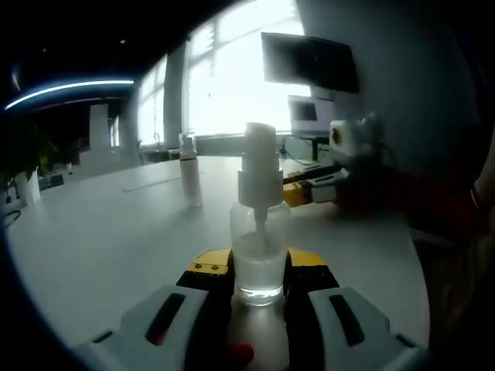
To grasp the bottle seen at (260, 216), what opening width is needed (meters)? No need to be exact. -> around 0.03 m
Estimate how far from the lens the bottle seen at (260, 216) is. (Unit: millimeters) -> around 77 mm
